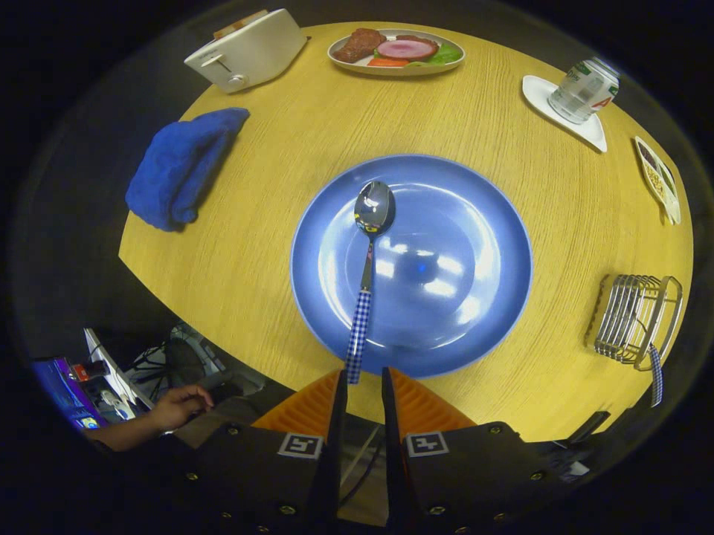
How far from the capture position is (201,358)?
2.904ft

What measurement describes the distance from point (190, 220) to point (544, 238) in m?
0.407

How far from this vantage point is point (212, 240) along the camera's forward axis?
0.860 ft

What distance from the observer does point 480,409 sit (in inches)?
7.55

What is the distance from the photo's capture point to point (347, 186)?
20.5 cm

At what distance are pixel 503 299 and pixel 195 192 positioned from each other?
35.5 centimetres

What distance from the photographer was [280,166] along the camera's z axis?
24.5 cm

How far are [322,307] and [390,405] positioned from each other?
12.9cm

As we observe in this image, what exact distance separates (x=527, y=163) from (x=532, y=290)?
156 mm

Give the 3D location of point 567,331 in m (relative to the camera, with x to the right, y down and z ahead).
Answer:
(0.221, 0.075, 0.177)

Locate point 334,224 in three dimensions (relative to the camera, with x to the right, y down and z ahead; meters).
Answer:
(-0.021, -0.044, 0.217)

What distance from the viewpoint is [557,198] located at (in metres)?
0.182

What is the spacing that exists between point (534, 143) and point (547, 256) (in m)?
0.152

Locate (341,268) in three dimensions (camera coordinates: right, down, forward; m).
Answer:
(-0.014, 0.001, 0.218)

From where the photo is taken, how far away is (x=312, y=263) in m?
0.214

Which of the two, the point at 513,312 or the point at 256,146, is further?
the point at 256,146

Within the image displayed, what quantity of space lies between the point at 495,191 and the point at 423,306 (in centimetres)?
13.2

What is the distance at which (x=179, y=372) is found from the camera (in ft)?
3.031

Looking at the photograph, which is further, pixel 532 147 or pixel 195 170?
pixel 195 170

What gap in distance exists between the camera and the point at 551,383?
0.175 metres
